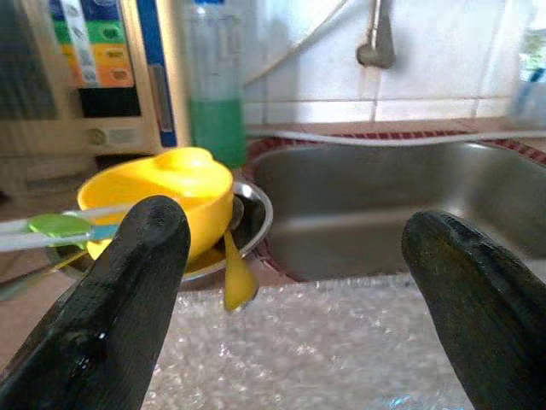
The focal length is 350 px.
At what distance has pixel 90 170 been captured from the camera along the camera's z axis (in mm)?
362

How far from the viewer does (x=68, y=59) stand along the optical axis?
0.338 metres

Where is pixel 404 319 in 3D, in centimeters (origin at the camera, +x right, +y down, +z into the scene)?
(7.0, 6.3, 19.0)

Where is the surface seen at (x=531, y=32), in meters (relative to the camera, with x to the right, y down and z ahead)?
(0.360, -0.246, 0.492)

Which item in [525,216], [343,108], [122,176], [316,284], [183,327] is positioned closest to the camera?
[183,327]

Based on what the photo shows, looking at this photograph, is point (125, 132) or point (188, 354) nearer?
point (188, 354)

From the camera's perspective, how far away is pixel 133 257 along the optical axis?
71mm

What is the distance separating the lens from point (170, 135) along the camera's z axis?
38.8 cm

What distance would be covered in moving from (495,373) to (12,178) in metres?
0.387

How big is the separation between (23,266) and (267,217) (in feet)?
0.604

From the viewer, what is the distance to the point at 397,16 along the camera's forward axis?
533 millimetres

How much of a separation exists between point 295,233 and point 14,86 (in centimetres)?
38.9

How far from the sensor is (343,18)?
0.522m

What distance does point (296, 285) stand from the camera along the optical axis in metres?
0.216

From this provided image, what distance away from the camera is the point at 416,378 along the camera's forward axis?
16.1 centimetres

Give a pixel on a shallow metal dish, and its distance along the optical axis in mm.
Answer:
[255,213], 284 mm

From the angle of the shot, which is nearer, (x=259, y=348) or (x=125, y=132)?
(x=259, y=348)

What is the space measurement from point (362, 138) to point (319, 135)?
68 mm
